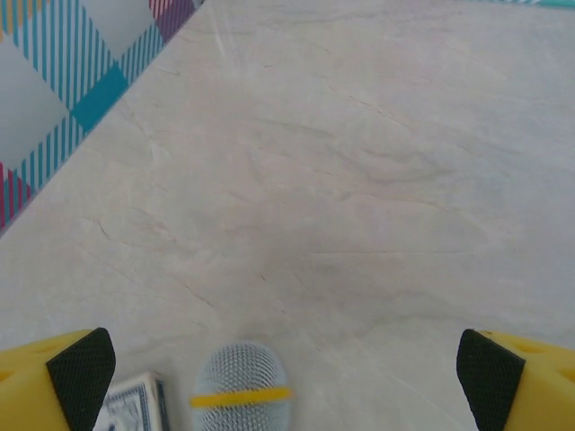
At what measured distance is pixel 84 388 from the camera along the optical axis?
0.265ft

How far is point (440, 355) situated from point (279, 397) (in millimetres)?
102

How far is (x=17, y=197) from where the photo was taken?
35.5 cm

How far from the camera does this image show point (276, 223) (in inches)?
10.52

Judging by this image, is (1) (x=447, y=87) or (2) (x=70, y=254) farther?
(1) (x=447, y=87)

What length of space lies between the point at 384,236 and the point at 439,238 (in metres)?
0.038

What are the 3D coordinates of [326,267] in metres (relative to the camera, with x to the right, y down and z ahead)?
(0.031, 0.035, 0.245)

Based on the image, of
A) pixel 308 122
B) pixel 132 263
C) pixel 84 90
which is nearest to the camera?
pixel 132 263

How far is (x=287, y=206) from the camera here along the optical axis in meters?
0.274

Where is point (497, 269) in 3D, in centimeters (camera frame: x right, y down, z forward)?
(14.1, 3.5, 23.0)

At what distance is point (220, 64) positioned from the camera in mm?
375

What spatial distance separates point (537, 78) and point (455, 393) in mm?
282

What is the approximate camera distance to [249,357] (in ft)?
0.587

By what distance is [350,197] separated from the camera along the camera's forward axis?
0.271 meters

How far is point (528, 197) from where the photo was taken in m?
0.253

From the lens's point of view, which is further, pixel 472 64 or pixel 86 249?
pixel 472 64

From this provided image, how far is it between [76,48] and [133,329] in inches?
12.28
